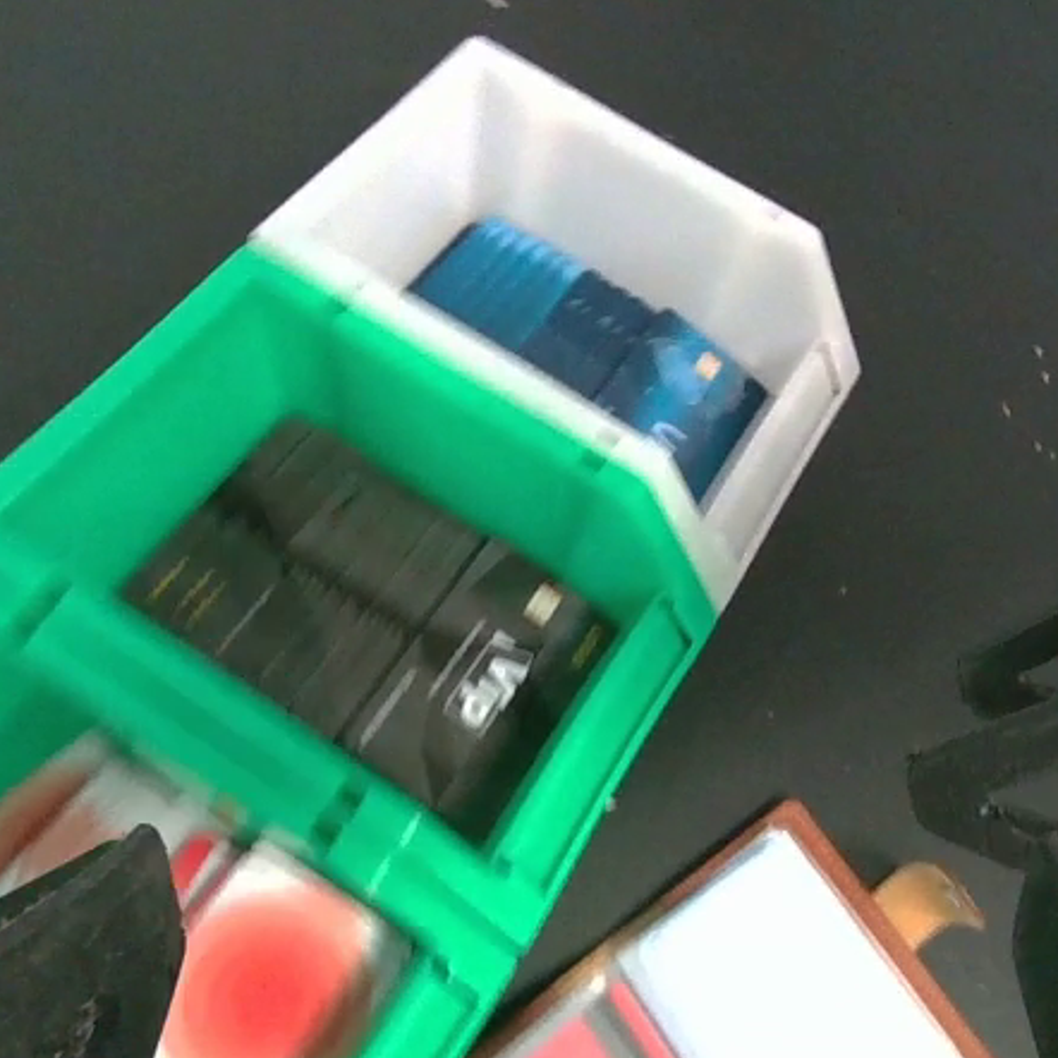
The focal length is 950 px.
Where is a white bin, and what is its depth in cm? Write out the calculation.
Location: (487, 137)
Edges: (383, 116), (810, 452)
Apparent span = √((810 - 383)² + (452 - 116)²) = 543 px
True span ≈ 18.8 cm
Depth = focal length × true span / apparent span = 950 × 18.8 / 543 = 32.9 cm
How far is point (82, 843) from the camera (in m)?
0.260
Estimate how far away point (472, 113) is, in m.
0.339
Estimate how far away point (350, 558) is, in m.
0.305
